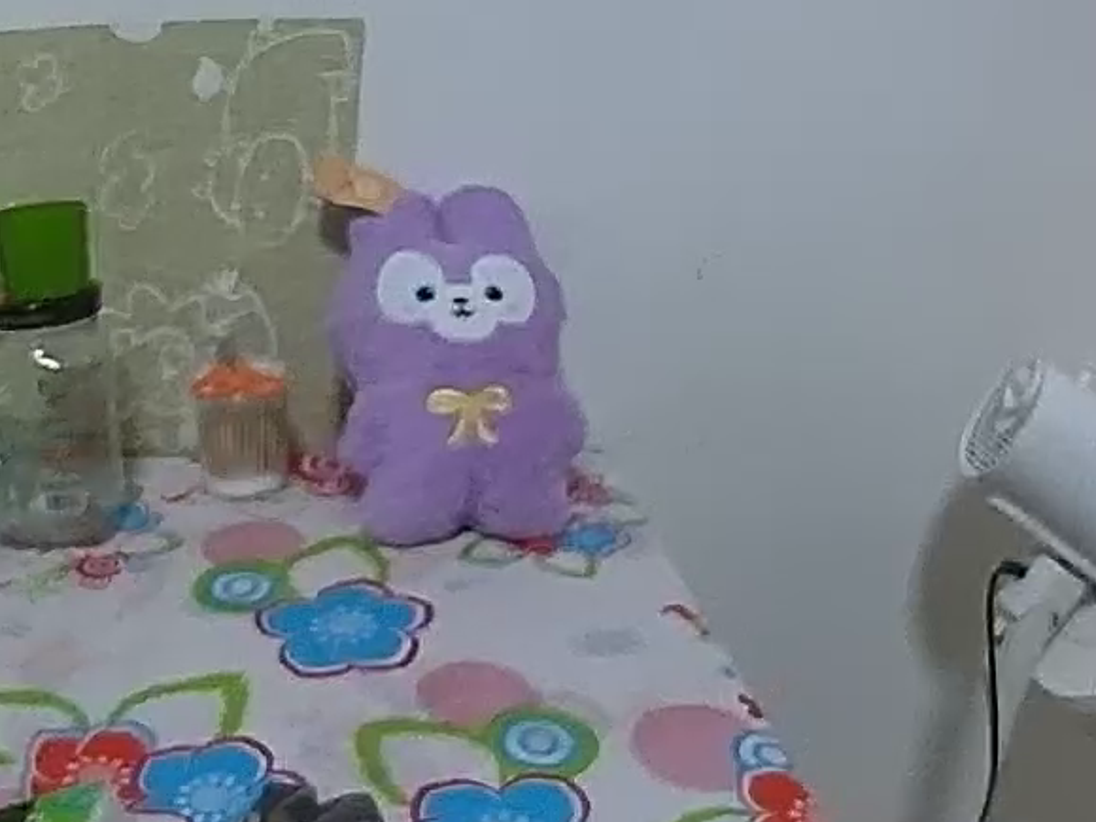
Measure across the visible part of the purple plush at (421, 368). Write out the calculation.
Physical size ≈ 12.2 cm
Edge pixels: (344, 375), (559, 358)
Apparent size = √((559 - 344)² + (375 - 358)²) = 216 px
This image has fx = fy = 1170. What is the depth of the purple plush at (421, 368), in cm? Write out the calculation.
Distance = focal length × physical size / apparent size = 1170 × 12.2 / 216 = 66.1 cm
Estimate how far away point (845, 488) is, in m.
0.842
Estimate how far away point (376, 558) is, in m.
0.627
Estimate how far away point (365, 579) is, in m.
0.601
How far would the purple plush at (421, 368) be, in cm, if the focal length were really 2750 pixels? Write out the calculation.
Distance = focal length × physical size / apparent size = 2750 × 12.2 / 216 = 155.3 cm
